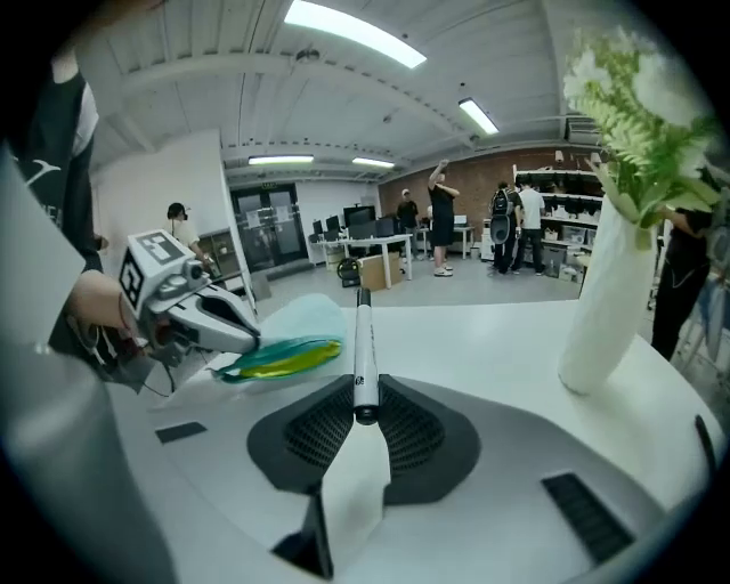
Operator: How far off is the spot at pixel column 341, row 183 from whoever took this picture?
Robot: It's roughly 521 cm from the lens.
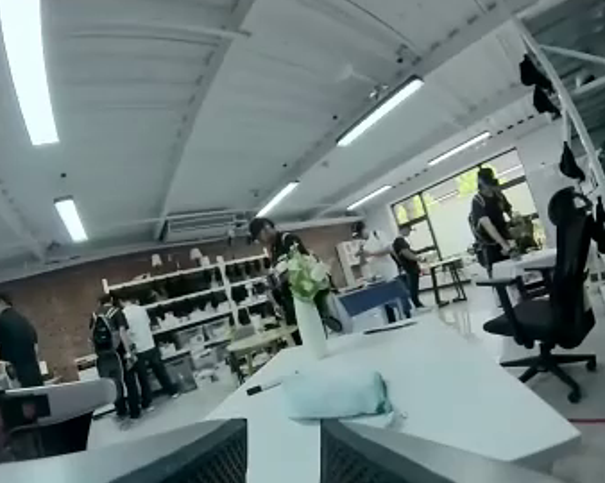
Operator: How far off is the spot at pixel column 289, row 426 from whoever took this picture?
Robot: It's roughly 40 cm from the lens.
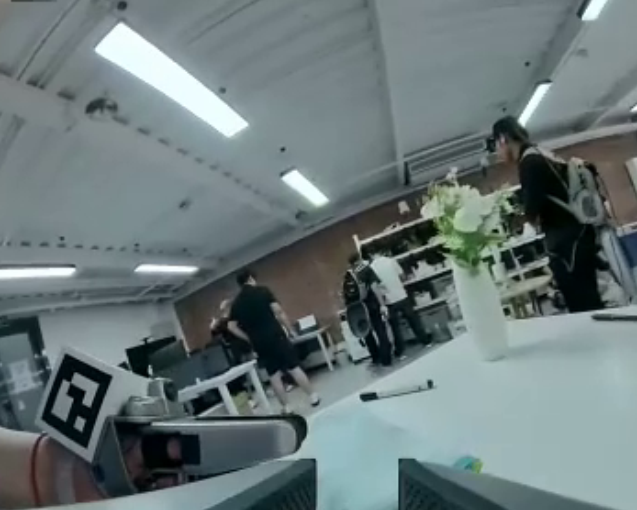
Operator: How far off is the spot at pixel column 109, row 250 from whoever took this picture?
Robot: It's roughly 372 cm from the lens.
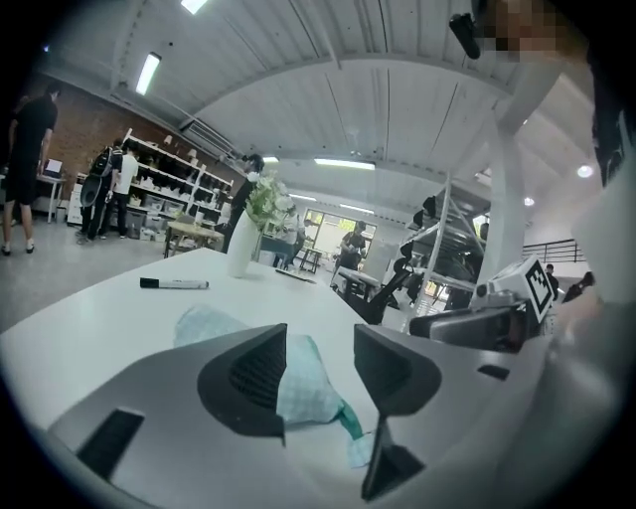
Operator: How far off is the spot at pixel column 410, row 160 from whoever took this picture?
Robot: It's roughly 226 cm from the lens.
